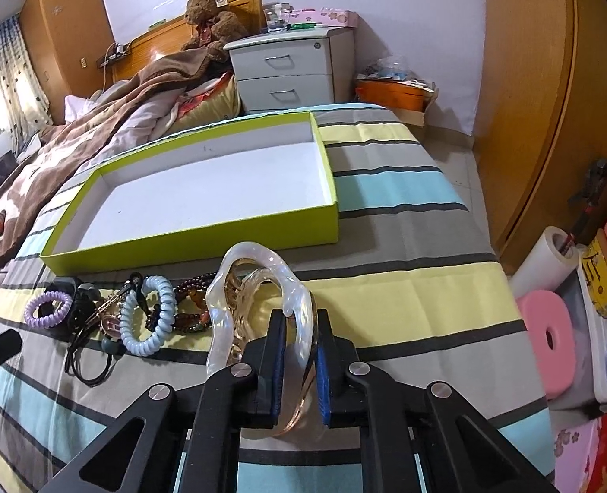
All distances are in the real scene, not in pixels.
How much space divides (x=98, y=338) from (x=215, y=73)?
114.5 centimetres

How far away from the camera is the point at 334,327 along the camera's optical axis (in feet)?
0.448

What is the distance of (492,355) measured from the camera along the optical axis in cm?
10.9

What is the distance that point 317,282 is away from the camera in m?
0.156

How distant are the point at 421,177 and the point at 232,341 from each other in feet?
0.649

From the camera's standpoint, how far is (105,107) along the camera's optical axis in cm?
92.1

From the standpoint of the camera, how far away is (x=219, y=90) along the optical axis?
878 millimetres

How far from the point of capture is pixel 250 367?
0.074 metres

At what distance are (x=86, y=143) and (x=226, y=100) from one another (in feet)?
1.898

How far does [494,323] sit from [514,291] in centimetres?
68.4

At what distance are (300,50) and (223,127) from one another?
0.721 metres

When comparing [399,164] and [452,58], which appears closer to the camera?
[399,164]

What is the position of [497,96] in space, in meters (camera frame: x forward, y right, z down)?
(0.645, 0.697, -0.537)

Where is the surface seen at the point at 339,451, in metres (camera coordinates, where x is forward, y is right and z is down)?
(0.095, 0.017, 0.094)

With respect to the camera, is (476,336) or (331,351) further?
(476,336)

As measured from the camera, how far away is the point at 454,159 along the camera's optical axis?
3.531ft

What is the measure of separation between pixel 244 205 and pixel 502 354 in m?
0.209

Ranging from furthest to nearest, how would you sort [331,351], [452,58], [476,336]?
[452,58] → [476,336] → [331,351]

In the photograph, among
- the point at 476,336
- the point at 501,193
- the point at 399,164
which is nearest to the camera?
the point at 476,336

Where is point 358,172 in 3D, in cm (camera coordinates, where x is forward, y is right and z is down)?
(22.2, 4.8, -6.5)

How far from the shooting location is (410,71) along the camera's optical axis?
96.3 centimetres

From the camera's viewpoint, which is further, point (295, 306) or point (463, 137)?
point (463, 137)

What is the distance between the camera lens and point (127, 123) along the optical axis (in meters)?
0.605
